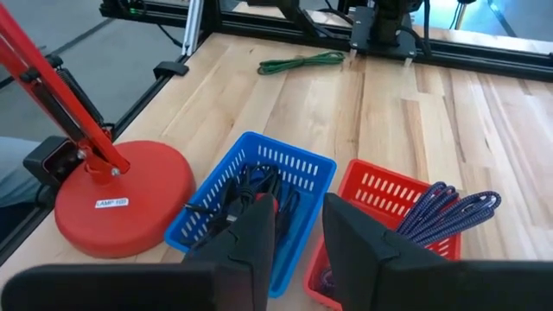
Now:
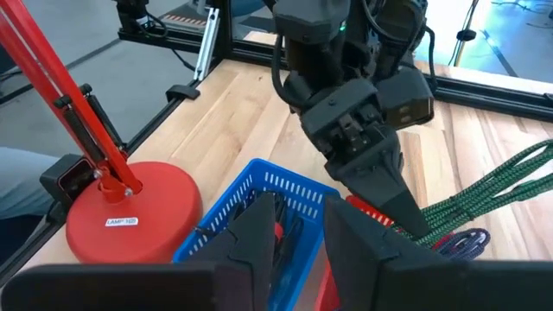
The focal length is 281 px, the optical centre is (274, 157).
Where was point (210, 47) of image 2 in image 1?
[197, 19]
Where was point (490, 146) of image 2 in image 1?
[492, 110]
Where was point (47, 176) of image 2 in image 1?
[30, 159]
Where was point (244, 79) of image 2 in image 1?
[235, 52]
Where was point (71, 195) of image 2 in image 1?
[58, 178]
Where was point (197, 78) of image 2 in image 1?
[185, 53]
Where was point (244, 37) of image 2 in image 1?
[234, 8]
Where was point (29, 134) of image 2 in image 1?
[23, 123]
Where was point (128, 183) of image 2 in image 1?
[114, 163]
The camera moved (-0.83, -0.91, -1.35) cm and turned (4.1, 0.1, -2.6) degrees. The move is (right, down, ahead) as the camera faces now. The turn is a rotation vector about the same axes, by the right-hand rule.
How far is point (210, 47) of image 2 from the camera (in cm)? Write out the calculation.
Match in image 1: (197, 19)
Lens distortion: small
With the camera's turn undone = (197, 19) rotated by (-4.1, -0.1, 2.6) degrees = (205, 40)
Parallax in y = 40 - 47 = -7 px, too small to triangulate
Depth by eye: about 57.6 cm
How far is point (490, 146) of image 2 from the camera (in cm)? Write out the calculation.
Match in image 1: (492, 110)
Lens distortion: small
With the camera's turn undone = (492, 110) rotated by (-4.1, -0.1, 2.6) degrees = (491, 140)
Parallax in y = 140 - 146 = -6 px, too small to triangulate
Depth by eye: about 47.5 cm
